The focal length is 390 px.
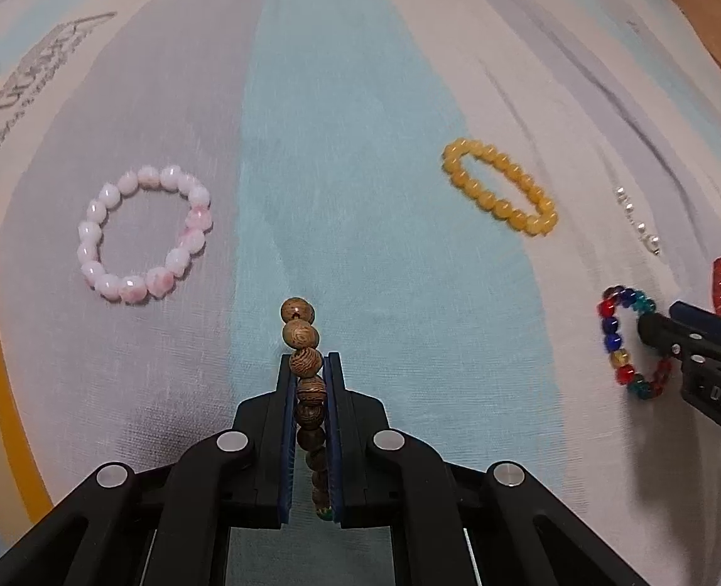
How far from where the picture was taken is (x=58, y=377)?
0.399 ft

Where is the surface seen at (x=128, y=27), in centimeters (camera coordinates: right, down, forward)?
(-22.0, -26.5, 26.3)

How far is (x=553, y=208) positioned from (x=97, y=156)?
0.878 feet

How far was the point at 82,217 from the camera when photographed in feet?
0.508

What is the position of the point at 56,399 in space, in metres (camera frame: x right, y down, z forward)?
(-0.122, 0.046, 0.118)

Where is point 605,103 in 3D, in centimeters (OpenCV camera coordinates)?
(25.4, -18.3, 29.7)

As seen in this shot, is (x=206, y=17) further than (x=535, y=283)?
Yes

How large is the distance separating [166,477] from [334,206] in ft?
0.462

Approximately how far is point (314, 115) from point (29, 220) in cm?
17.6

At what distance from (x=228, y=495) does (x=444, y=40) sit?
37.0 centimetres

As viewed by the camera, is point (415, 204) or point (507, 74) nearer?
point (415, 204)

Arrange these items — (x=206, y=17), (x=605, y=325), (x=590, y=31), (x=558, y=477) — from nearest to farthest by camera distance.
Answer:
(x=558, y=477)
(x=605, y=325)
(x=206, y=17)
(x=590, y=31)

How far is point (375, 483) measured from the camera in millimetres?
71

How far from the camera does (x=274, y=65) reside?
0.772 feet

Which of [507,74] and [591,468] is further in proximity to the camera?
[507,74]

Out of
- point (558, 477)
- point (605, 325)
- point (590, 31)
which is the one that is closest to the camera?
point (558, 477)

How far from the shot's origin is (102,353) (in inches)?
5.12

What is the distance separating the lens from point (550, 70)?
12.03 inches

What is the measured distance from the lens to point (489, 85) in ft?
0.858

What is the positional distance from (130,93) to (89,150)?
2.41 inches

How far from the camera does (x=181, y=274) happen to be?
149 millimetres

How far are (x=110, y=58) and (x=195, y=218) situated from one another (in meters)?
0.225

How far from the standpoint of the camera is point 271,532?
0.116m
